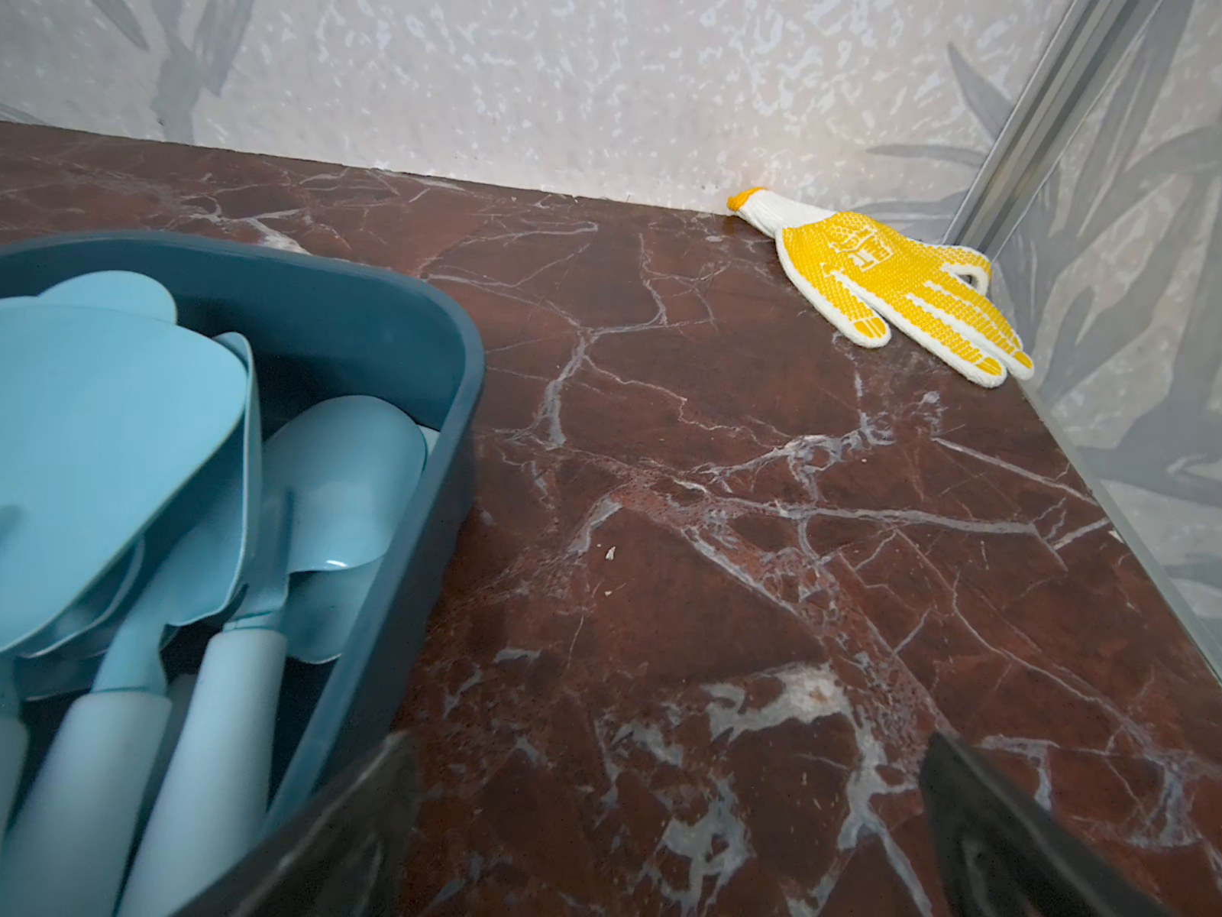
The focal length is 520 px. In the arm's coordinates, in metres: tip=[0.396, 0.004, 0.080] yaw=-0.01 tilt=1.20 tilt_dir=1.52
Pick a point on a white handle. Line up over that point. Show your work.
White handle: at (207, 813)
Spot straight below the gripper: (642, 830)
Error right in the picture ~ -0.103 m
Error up in the picture ~ -0.004 m
Picture right, in the arm's axes = (cos(yaw), sin(yaw)) = (cos(-0.01), sin(-0.01)) = (1.000, -0.010)
Picture up, in the arm's axes = (-sin(yaw), cos(yaw)) = (0.010, 1.000)
Move = error right * picture right + error up * picture up = -0.103 * (1.000, -0.010) + (-0.004) * (0.010, 1.000) = (-0.103, -0.003) m
New position = tip + move = (0.396, 0.004) + (-0.103, -0.003) = (0.293, 0.001) m
Length of the move = sqrt((-0.103)**2 + (-0.003)**2) = 0.103 m
Lined up before moving (within 0.02 m)? 0.103 >= 0.02, so no
